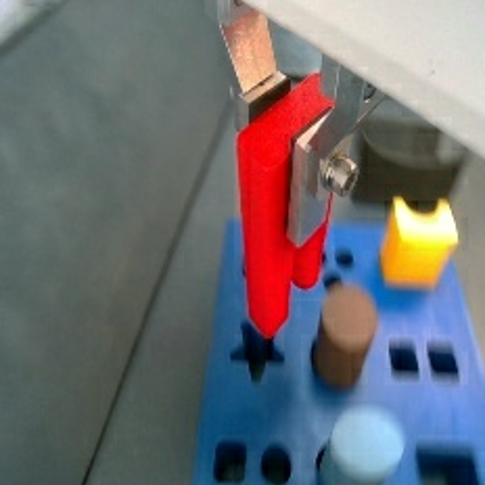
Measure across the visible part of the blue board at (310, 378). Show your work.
Physical size ≈ 22.3 cm
Edge pixels: (208, 378), (483, 378)
Size in the image = 483 - 208 = 275 px
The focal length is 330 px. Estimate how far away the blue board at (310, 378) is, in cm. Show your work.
Distance from the camera = focal length * physical size / size in the image = 330 * 22.3 / 275 = 26.8 cm
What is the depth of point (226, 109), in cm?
53.4
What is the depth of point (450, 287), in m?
0.307
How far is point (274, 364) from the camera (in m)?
0.271
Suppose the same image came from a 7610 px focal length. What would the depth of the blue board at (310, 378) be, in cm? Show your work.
Distance from the camera = focal length * physical size / size in the image = 7610 * 22.3 / 275 = 617.1 cm
